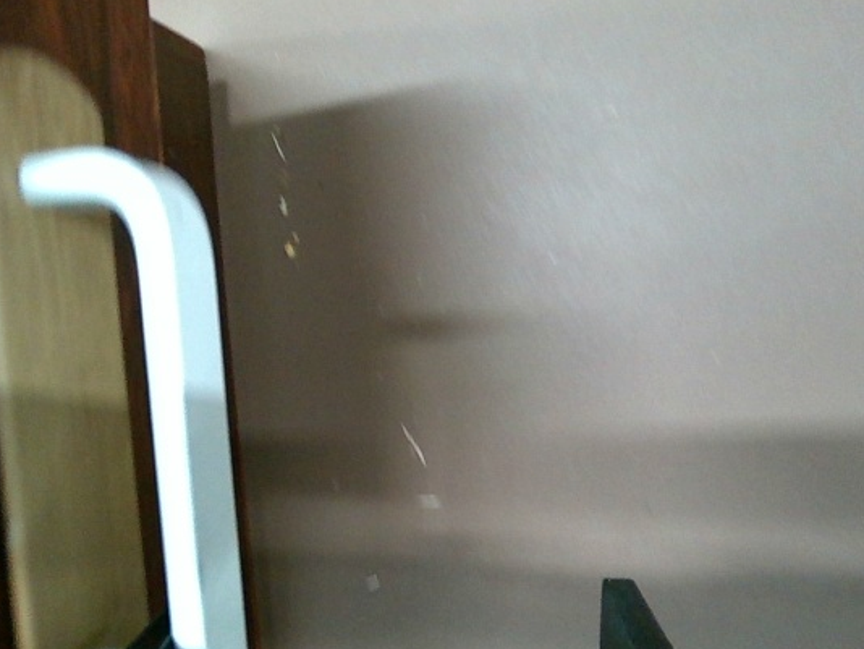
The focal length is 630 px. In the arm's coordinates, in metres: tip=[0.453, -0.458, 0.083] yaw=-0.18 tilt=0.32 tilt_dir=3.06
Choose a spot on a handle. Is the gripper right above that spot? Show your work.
Handle: pixel (177, 445)
Going straight down, the gripper lands at: (505, 483)
Gap right in the image ≈ -0.025 m
Gap up in the image ≈ 0.051 m
Image right, in the arm's axes = (cos(yaw), sin(yaw)) = (cos(-0.18), sin(-0.18)) = (0.984, -0.179)
Image up, in the arm's axes = (-sin(yaw), cos(yaw)) = (0.179, 0.984)
Move = gap right × image right + gap up × image up = -0.025 × (0.984, -0.179) + 0.051 × (0.179, 0.984) = (-0.015, 0.055) m
Target = tip + move = (0.453, -0.458) + (-0.015, 0.055) = (0.438, -0.403) m
Length of the move = √((-0.015)² + 0.055²) = 0.057 m
Lined up (within 0.02 m)? 0.057 ≥ 0.02, so no
